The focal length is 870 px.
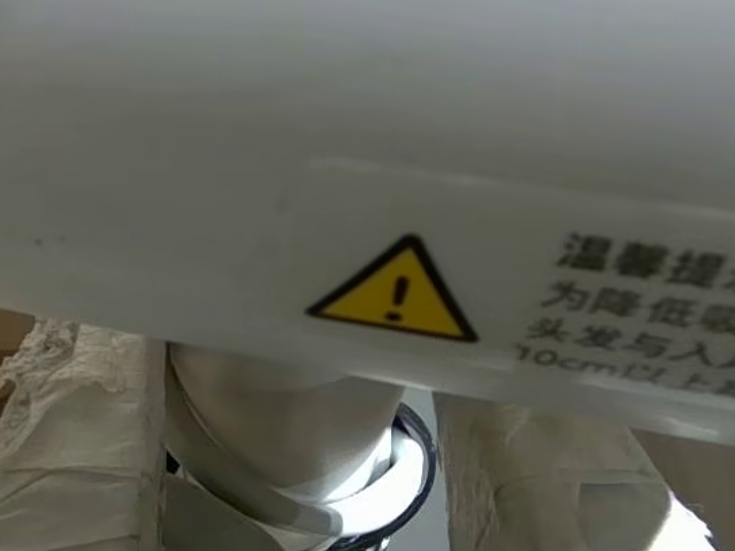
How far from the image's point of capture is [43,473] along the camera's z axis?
0.086m

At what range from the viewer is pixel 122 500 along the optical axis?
0.281 ft

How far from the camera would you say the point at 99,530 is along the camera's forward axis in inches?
3.23

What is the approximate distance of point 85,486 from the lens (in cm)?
8.6

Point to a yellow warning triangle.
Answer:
[391,293]

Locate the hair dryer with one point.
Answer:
[217, 41]

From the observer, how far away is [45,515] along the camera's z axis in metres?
0.082
